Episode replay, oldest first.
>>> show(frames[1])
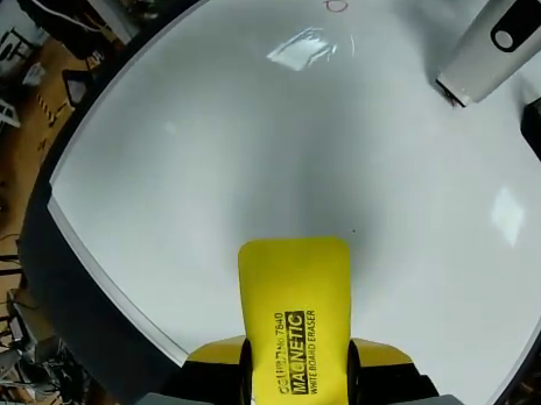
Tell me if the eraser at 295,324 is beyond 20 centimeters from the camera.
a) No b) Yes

a) No

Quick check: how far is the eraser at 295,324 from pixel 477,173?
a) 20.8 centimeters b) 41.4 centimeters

a) 20.8 centimeters

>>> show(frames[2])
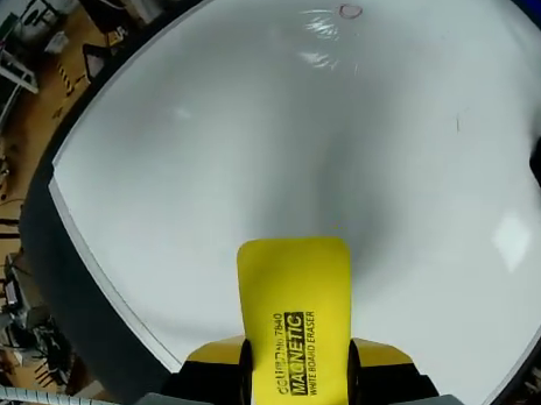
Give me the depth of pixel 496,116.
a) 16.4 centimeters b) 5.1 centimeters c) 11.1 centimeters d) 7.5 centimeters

a) 16.4 centimeters

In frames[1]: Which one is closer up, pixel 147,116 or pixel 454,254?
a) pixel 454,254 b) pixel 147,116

a) pixel 454,254

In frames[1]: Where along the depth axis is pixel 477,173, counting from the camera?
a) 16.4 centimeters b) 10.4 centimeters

a) 16.4 centimeters

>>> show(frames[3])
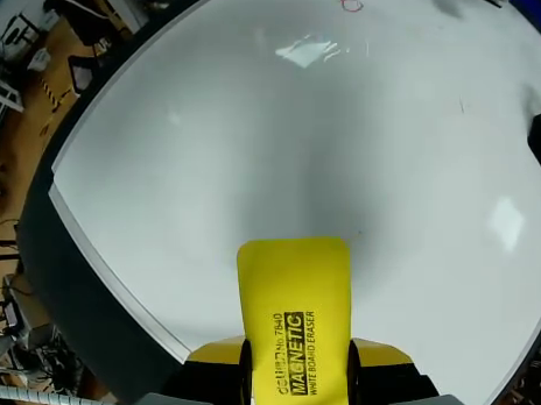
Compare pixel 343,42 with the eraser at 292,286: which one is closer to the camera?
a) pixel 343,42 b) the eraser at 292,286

b) the eraser at 292,286

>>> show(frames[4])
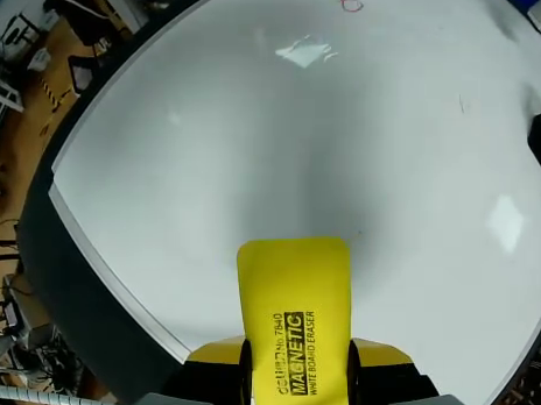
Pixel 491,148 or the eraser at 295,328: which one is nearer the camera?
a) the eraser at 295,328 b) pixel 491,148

a) the eraser at 295,328

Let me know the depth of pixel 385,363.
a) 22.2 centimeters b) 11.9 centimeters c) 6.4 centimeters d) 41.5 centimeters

c) 6.4 centimeters

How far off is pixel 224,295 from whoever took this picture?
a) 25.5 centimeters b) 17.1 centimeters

b) 17.1 centimeters

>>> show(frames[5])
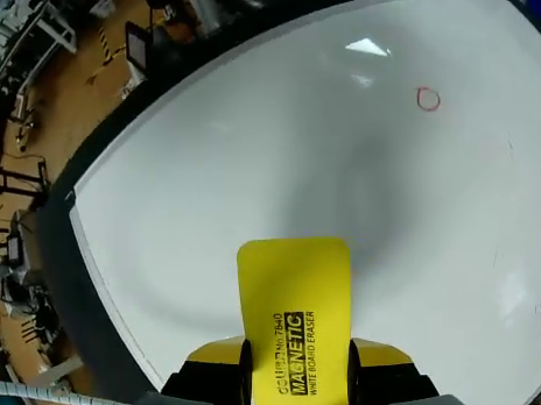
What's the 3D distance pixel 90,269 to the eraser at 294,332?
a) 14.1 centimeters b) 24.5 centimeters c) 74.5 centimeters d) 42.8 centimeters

b) 24.5 centimeters

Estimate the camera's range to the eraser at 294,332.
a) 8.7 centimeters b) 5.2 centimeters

a) 8.7 centimeters

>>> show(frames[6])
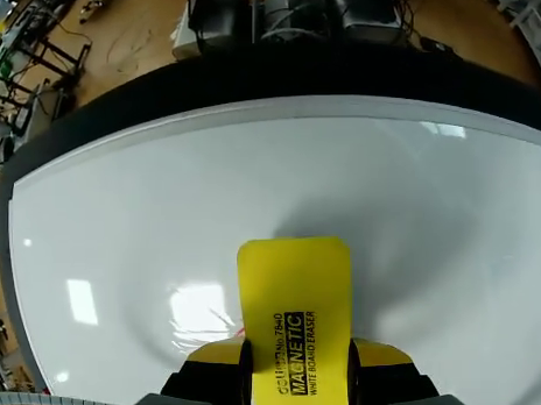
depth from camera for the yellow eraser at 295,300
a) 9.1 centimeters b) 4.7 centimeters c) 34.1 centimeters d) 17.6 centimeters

a) 9.1 centimeters

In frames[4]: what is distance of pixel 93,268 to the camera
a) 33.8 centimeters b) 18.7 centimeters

b) 18.7 centimeters

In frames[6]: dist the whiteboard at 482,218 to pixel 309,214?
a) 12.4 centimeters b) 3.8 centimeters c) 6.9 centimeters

a) 12.4 centimeters

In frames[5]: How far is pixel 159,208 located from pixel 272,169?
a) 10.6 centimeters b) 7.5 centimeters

a) 10.6 centimeters

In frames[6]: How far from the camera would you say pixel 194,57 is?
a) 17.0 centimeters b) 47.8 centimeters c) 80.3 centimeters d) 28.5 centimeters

a) 17.0 centimeters

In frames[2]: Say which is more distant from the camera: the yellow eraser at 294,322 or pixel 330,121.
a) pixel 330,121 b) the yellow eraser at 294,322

a) pixel 330,121

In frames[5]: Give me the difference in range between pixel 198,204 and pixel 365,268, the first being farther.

2.8 centimeters

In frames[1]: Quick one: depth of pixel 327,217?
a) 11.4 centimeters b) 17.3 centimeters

b) 17.3 centimeters

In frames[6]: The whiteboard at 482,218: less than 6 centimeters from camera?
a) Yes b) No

b) No

